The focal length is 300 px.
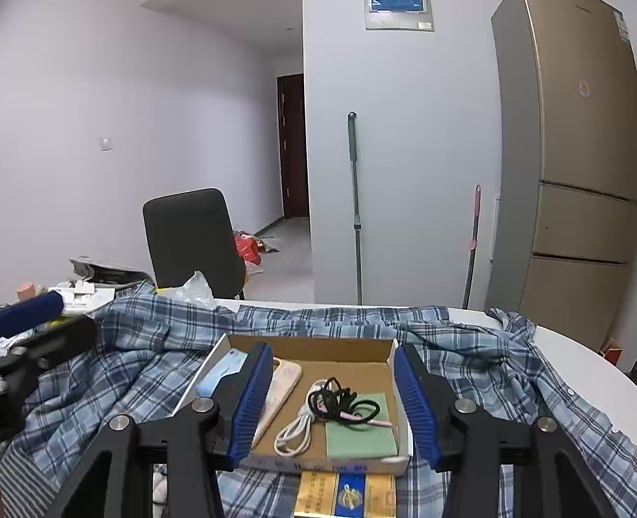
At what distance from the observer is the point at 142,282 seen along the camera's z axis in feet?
1.82

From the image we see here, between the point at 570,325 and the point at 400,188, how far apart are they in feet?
3.23

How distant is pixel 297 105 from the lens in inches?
150.21

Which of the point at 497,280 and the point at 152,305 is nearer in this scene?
the point at 152,305

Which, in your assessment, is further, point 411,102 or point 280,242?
point 280,242

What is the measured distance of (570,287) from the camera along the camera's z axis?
77.9cm

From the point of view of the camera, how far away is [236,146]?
9.909ft

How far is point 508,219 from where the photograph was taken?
107.9 cm

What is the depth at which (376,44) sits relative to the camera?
111.7 cm

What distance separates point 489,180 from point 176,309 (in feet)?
4.50

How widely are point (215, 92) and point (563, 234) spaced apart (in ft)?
9.90

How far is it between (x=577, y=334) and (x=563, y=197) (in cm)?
57.6

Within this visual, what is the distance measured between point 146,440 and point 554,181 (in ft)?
3.56

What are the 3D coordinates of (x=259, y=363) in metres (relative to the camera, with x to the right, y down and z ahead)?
(-0.022, 0.038, 0.103)

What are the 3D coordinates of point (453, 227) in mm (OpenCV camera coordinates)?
(654, -161, 1323)

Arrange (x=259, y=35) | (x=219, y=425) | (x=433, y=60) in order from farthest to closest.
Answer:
(x=259, y=35)
(x=433, y=60)
(x=219, y=425)

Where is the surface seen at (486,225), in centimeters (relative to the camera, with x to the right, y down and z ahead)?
(82.0, -17.2, 127.2)

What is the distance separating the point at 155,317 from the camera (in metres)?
0.41

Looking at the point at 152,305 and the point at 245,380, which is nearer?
the point at 245,380

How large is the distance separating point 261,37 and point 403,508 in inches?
151.73

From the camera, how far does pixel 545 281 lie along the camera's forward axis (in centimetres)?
81.7

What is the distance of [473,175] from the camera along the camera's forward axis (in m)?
1.21

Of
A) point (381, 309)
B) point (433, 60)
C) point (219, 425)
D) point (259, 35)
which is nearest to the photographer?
point (219, 425)
